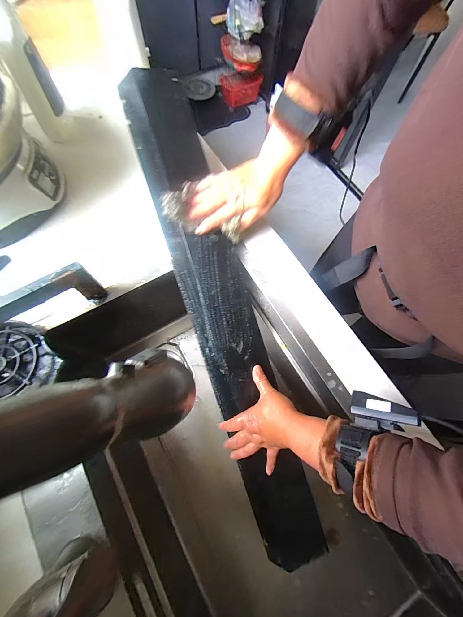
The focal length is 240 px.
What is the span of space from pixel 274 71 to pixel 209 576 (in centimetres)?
243.8

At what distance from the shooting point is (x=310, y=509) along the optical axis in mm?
436

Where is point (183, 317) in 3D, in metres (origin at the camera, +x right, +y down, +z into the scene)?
(-0.121, 0.022, 0.611)

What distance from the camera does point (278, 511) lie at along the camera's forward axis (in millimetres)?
444

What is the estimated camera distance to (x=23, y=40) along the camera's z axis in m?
0.399

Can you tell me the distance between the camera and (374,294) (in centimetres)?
36.9

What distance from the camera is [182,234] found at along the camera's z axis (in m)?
0.398

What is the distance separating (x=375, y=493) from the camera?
0.751 ft

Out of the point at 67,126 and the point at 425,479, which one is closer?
the point at 425,479

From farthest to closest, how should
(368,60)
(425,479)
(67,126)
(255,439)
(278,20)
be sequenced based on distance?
(278,20) → (67,126) → (255,439) → (368,60) → (425,479)

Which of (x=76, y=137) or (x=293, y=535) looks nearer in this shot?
(x=293, y=535)

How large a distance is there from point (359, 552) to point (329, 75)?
761mm

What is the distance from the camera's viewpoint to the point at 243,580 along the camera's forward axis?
1.433 feet

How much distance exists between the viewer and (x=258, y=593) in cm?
42.9

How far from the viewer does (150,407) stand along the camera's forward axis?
0.139 m

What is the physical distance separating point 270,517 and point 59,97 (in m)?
0.903

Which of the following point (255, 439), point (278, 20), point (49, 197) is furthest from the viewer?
point (278, 20)

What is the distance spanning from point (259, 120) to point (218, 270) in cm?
180.2

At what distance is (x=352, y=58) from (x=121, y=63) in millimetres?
719

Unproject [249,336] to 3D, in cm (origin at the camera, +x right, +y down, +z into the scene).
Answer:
(3.1, 4.9, 42.2)

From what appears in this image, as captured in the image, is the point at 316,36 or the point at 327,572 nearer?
the point at 316,36

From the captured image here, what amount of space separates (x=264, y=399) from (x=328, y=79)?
0.428m

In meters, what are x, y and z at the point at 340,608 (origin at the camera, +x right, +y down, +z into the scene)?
(0.195, 0.539, 0.433)
